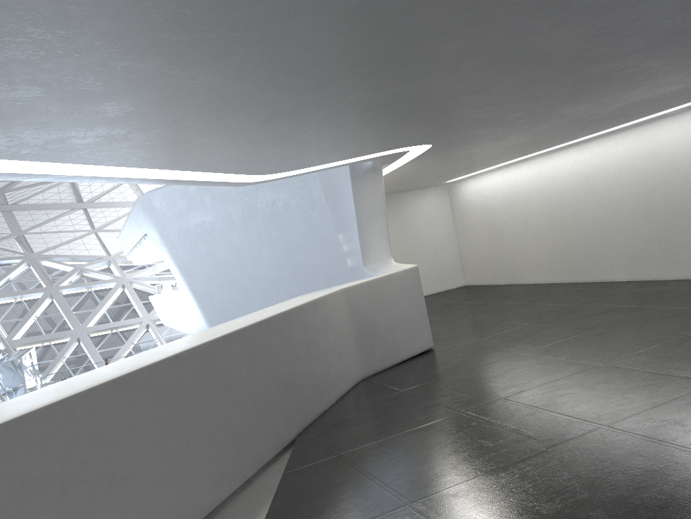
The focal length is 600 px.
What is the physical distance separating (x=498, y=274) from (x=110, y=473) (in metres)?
17.1

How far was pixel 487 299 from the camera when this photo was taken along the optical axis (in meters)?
17.5

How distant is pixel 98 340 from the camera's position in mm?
45752

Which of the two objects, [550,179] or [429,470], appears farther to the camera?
[550,179]

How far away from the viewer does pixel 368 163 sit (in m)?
12.1

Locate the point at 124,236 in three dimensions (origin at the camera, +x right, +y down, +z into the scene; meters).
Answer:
(-12.55, -1.32, 33.98)

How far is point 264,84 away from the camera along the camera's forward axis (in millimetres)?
4904

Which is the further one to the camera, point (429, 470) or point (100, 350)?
point (100, 350)

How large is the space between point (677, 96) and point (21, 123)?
10.9m

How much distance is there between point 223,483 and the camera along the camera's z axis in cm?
647

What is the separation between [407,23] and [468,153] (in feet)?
31.0

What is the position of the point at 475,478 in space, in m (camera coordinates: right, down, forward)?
(1.23, 2.07, 5.69)

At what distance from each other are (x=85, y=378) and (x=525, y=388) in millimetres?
5573

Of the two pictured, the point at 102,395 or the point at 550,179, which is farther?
the point at 550,179

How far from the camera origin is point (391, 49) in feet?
15.8

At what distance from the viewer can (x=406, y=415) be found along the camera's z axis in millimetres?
8066

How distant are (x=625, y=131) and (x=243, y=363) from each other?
39.4 feet

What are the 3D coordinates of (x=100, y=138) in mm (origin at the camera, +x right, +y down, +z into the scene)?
(-2197, -1079, 5359)

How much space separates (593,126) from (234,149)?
29.7 feet

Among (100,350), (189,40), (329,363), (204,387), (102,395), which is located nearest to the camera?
(189,40)

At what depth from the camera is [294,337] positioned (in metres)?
8.58

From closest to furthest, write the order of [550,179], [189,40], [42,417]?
[189,40], [42,417], [550,179]

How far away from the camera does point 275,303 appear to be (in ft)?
60.5
